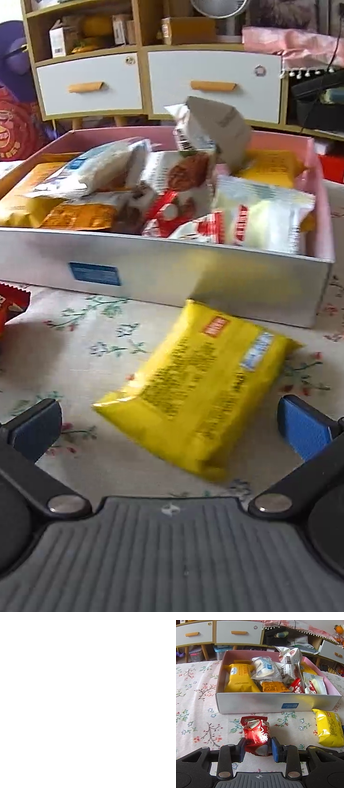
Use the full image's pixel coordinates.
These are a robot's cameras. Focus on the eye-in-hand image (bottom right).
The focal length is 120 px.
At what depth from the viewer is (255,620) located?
0.752 m

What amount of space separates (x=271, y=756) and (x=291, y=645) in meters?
0.998

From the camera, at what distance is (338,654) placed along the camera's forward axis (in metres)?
0.944

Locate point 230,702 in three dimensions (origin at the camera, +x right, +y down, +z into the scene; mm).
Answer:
(-46, -3, 182)

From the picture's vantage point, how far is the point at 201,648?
0.891 m

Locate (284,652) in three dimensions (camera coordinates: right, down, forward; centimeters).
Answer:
(6.0, -12.8, 26.8)

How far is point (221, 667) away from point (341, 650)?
4.066 ft

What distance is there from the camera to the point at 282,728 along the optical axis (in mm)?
195

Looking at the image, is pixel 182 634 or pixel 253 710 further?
pixel 182 634

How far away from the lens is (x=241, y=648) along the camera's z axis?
3.147 ft

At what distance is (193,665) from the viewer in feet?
1.012

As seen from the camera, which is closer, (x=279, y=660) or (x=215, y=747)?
(x=215, y=747)

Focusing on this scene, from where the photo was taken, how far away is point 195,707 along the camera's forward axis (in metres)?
0.202

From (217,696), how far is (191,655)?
1.032 meters

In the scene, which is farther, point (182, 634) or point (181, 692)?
point (182, 634)

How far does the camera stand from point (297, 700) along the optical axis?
20.1cm

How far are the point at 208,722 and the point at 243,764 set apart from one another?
0.295 ft
